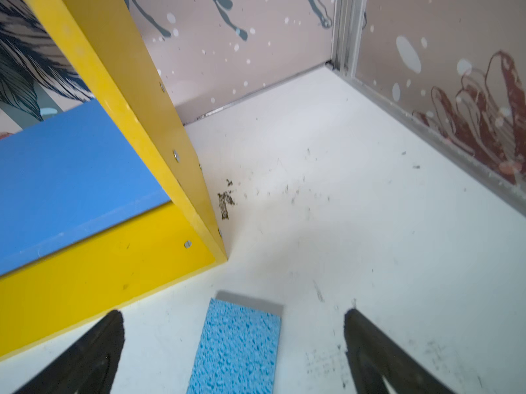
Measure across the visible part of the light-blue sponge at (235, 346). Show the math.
Physical span: about 7.6 cm
Edge pixels: (199, 341), (278, 352)
Span in pixels = sqrt((278 - 199)^2 + (352 - 341)^2) = 80 px
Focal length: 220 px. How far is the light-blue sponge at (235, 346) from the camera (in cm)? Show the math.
Distance = focal length * physical span / span in pixels = 220 * 7.6 / 80 = 20.9 cm
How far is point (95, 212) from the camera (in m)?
0.166
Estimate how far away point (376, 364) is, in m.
0.073
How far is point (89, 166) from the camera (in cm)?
20.2
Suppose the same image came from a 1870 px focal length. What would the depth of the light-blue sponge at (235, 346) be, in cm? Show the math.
Distance = focal length * physical span / span in pixels = 1870 * 7.6 / 80 = 177.7 cm
